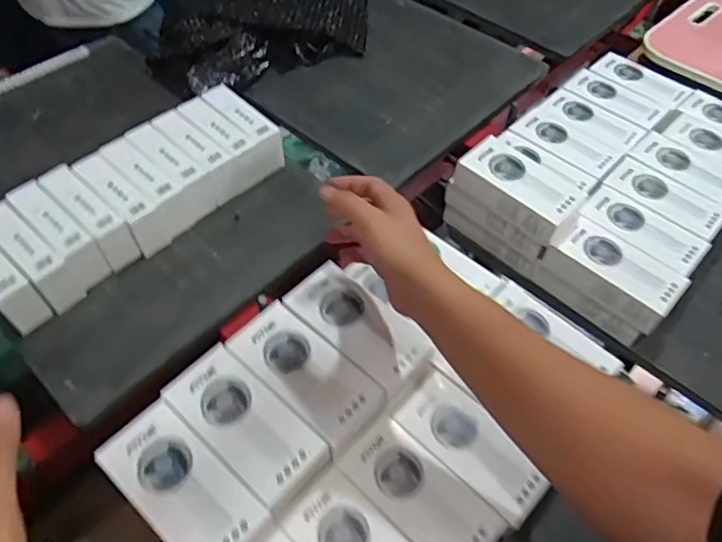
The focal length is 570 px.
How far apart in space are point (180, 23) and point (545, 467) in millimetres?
936

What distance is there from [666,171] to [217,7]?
30.66 inches

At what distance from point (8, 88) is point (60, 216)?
0.416 metres

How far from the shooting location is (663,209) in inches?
27.64

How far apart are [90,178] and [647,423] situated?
689mm

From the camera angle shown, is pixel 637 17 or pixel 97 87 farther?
pixel 637 17

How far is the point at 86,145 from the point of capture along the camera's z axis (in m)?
0.878

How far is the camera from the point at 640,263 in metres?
0.649

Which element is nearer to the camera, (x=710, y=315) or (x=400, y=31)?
(x=710, y=315)

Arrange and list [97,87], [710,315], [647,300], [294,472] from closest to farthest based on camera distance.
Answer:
[294,472] < [647,300] < [710,315] < [97,87]

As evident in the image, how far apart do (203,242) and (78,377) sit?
230 millimetres

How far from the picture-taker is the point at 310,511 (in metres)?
0.485

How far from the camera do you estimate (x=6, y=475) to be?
0.909 feet

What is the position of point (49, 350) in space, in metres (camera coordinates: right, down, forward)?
(-0.357, 0.091, 0.650)

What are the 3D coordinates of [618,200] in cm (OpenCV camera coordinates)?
(32.2, -8.8, 70.8)

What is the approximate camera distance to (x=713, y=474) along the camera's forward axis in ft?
1.142

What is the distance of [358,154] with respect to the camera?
0.871m

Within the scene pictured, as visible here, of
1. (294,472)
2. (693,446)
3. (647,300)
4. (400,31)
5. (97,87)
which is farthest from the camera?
(400,31)

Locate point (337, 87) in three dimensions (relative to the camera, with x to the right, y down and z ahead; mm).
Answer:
(-40, -312, 968)

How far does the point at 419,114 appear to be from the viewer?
0.933 metres

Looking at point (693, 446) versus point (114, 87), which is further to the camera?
point (114, 87)

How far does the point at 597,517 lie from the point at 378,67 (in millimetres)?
830

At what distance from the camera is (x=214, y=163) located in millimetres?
759
